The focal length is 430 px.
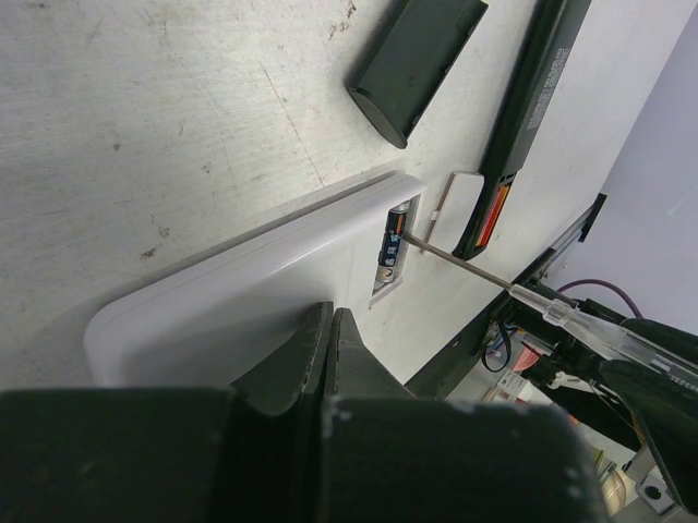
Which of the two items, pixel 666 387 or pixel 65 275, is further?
pixel 666 387

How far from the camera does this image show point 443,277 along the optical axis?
29.1cm

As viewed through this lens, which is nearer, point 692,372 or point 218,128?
point 218,128

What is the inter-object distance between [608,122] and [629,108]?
0.09 m

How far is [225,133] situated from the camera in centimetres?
10.7

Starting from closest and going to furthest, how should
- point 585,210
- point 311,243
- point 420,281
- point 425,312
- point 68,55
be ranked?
point 68,55
point 311,243
point 420,281
point 425,312
point 585,210

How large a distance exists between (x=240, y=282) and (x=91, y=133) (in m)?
0.05

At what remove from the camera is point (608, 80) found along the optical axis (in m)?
0.37

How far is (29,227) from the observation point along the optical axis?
0.08 meters

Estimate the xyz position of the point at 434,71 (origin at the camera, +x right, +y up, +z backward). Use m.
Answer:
(0.031, 0.070, -0.153)

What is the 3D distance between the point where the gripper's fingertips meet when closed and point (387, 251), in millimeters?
46

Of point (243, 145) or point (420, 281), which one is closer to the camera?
point (243, 145)

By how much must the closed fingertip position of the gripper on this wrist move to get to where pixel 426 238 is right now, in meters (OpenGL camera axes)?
(0.049, 0.033, -0.085)

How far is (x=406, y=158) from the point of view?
0.583ft

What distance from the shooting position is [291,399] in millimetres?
72

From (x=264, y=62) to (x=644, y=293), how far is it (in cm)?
82.0

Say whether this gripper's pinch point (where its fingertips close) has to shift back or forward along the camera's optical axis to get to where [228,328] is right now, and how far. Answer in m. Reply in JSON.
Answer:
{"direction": "back", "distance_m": 0.034}

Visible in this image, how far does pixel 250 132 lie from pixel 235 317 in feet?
0.16

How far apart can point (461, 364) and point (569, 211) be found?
24.8 cm

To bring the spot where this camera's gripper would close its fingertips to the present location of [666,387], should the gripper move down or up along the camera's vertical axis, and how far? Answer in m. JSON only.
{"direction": "down", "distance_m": 0.024}

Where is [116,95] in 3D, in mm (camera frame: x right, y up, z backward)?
(-45, 34, -84)

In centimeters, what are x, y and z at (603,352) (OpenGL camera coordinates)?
(9.8, -3.3, -16.2)

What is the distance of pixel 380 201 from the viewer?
0.15 metres

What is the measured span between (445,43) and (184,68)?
9.9 cm

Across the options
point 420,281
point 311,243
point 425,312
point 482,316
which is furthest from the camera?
point 482,316

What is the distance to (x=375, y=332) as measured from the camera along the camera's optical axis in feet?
0.81

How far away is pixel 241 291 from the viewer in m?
0.11
